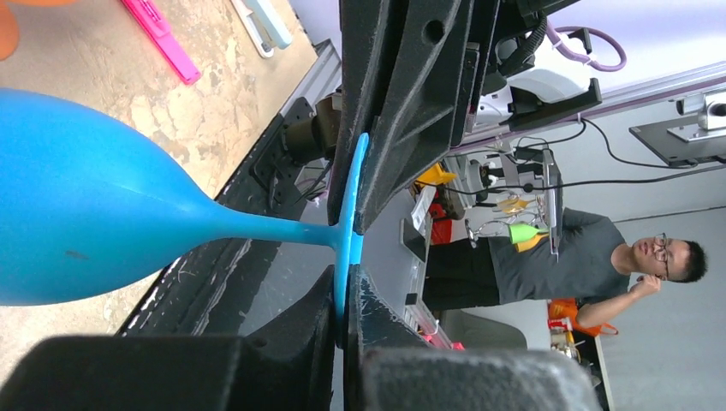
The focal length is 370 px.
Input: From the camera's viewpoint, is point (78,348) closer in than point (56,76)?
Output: Yes.
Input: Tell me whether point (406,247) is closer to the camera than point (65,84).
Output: No.
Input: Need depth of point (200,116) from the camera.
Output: Somewhere near 442 mm.
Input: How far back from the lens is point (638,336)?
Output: About 2479 mm.
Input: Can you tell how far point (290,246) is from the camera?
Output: It's about 534 mm away.
